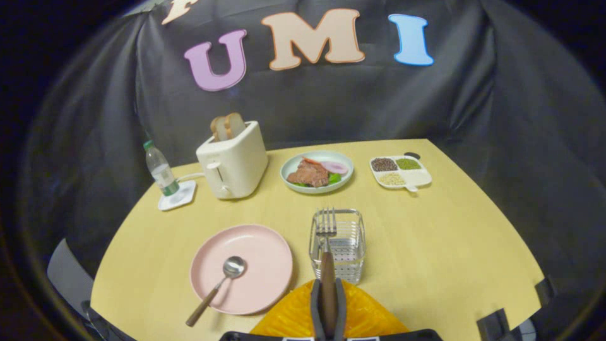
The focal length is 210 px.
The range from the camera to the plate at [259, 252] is 36.5 cm.
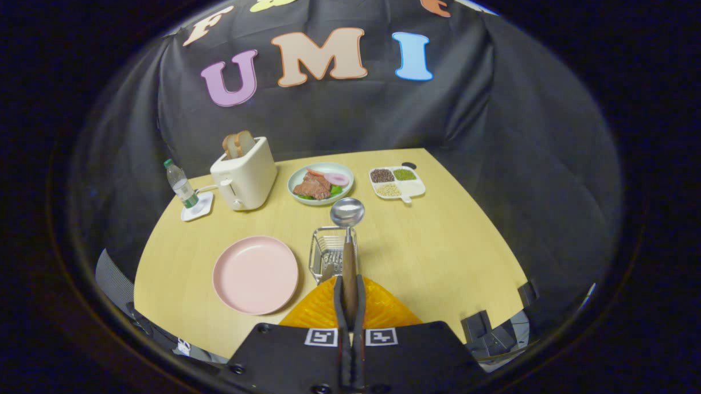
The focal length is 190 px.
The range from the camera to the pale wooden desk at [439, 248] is 38.9 cm.
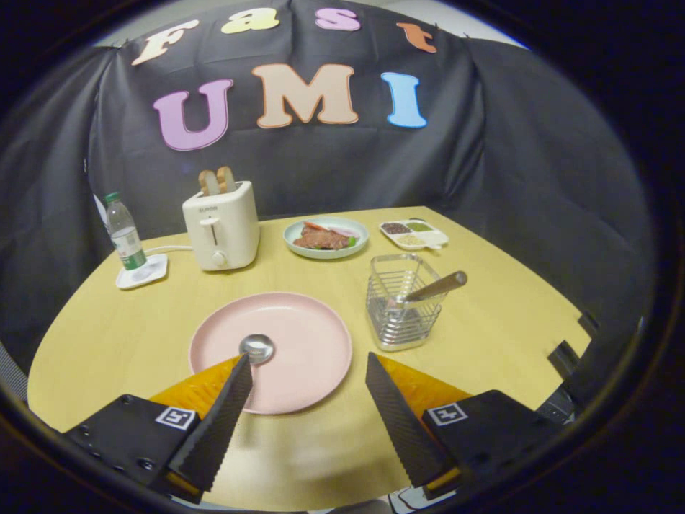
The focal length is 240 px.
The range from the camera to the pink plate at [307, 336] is 30.4 cm.
